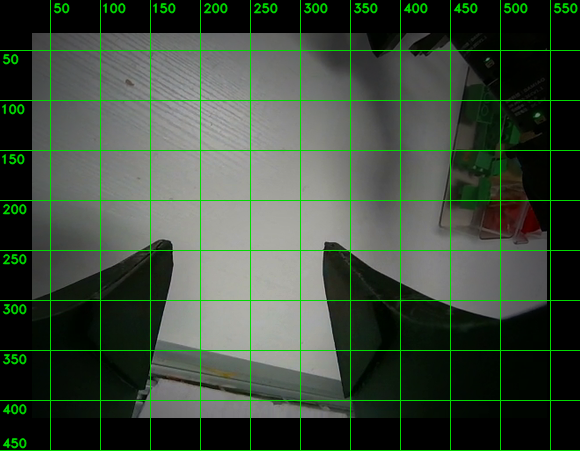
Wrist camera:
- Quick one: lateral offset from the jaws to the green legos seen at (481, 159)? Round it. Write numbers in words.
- Thirty centimetres to the right
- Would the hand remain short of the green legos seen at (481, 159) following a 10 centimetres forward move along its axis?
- Yep
